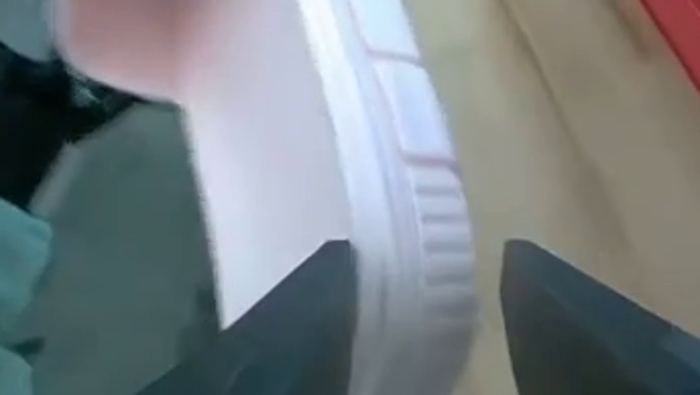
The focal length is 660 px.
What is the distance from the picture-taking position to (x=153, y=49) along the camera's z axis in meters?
0.222

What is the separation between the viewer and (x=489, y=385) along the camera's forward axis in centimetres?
46.2

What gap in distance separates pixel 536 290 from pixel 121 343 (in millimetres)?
2129

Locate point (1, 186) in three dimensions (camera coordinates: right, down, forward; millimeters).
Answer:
(-1324, -46, 2557)

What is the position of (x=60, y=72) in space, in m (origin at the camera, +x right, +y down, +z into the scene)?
(-0.386, -0.168, 0.885)

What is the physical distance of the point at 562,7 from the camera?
1.868 feet

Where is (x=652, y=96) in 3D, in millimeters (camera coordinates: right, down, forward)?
(226, -75, 484)

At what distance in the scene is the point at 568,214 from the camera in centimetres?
48.3

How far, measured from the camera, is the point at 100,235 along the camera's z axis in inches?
93.76

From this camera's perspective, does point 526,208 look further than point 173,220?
No

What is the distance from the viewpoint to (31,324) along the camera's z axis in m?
2.372

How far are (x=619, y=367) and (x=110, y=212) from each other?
8.211 ft

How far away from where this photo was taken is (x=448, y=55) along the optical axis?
624 mm

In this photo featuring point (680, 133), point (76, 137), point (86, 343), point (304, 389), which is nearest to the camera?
point (304, 389)

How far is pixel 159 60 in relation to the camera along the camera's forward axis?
0.737 feet

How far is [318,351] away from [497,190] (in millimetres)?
471

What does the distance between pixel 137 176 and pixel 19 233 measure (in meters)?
0.498

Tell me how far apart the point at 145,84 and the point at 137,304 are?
1.982 meters

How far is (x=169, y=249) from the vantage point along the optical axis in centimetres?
211.9

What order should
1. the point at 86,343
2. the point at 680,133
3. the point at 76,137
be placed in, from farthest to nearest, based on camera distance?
the point at 86,343 → the point at 76,137 → the point at 680,133

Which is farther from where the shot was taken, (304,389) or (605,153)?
(605,153)

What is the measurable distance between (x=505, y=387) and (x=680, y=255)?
0.145 m

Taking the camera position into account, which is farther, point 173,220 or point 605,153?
point 173,220
